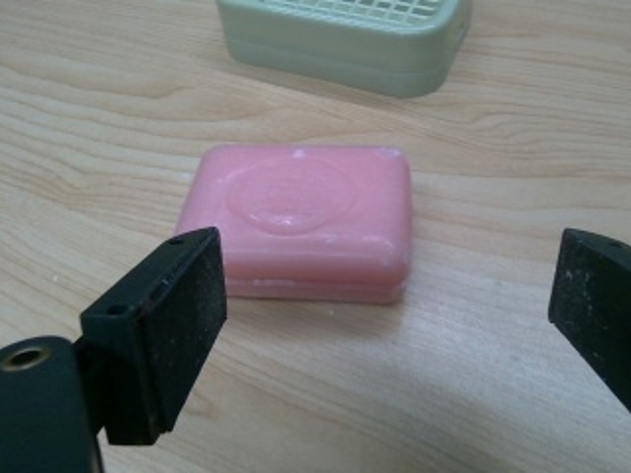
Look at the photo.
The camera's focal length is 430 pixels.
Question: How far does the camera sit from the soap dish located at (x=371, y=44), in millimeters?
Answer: 193 mm

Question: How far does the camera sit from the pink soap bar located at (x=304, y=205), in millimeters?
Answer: 140 mm

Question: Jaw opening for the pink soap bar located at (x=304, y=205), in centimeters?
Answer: 5.3 cm

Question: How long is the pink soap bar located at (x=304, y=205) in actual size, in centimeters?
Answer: 7.6 cm

